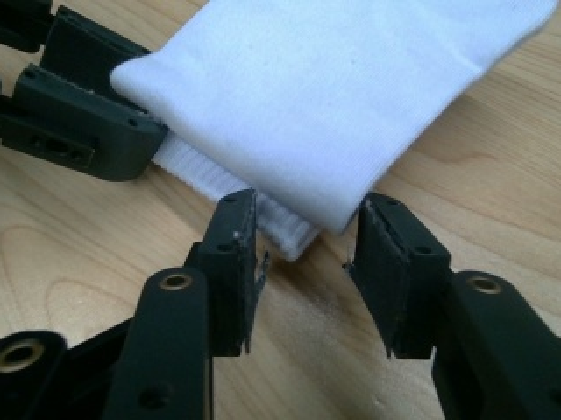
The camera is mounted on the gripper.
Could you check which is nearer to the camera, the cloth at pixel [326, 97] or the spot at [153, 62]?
the cloth at pixel [326, 97]

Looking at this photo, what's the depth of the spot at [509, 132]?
13.8 centimeters

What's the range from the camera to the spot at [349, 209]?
8.8 centimeters

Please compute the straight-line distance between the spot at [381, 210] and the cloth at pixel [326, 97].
3.3 centimeters

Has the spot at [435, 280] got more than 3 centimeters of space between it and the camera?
yes

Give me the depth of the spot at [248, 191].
8.9 centimeters

